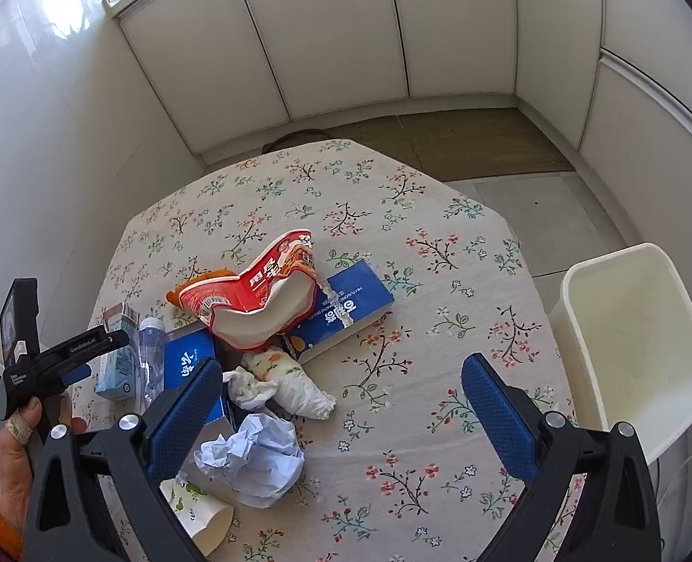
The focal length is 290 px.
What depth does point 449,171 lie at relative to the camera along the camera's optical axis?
0.714 m

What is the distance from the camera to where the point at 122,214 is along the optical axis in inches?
23.02

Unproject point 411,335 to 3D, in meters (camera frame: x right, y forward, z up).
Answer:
(0.056, 0.244, -0.046)

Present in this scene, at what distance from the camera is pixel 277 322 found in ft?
0.732

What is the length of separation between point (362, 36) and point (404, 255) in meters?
0.761

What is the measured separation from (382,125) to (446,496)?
994mm

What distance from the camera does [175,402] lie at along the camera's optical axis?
76 mm

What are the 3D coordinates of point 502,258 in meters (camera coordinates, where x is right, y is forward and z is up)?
(0.155, 0.262, 0.022)

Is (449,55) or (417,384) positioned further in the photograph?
(449,55)

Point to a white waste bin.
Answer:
[634, 348]

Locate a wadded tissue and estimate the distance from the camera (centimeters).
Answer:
(296, 382), 21.5 centimeters

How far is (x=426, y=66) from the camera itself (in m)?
0.714

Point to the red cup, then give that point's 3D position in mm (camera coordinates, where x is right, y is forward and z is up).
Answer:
(257, 296), at (-75, 244, -13)

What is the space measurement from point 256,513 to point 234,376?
128 millimetres

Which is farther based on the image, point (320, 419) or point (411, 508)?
point (320, 419)

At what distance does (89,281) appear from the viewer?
0.464 metres

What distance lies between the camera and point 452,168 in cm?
71.8

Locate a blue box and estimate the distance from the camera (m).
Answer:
[348, 310], 0.248 m

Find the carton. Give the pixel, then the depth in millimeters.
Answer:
[119,368], 252 millimeters

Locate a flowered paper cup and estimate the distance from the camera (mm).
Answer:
(200, 511), 161 mm

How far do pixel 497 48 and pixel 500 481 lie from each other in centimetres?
107.5

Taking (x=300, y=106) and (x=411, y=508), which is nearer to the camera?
(x=411, y=508)

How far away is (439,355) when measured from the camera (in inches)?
9.01
